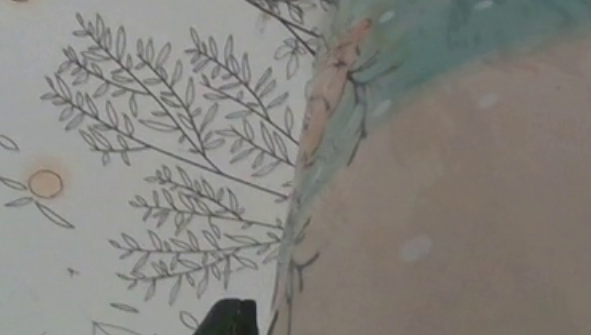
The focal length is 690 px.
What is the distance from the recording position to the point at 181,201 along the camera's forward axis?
0.19 metres

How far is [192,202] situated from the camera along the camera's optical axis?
18.8 centimetres

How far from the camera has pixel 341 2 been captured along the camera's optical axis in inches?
6.53

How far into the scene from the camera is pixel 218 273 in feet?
0.65

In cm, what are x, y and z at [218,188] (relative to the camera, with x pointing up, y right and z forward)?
(-0.5, -2.1, 18.8)

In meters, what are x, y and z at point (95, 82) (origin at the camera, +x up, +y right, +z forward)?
(0.021, -0.050, 0.171)

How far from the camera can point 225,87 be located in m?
0.18

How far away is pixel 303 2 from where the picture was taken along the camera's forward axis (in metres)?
0.17

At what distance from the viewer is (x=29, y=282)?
191 mm

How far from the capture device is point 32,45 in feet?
0.54

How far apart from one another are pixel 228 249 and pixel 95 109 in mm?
54

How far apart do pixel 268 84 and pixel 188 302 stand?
0.07 meters

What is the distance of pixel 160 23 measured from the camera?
0.17 m

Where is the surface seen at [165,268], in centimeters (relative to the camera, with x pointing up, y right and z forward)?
(-2.8, -3.6, 19.5)
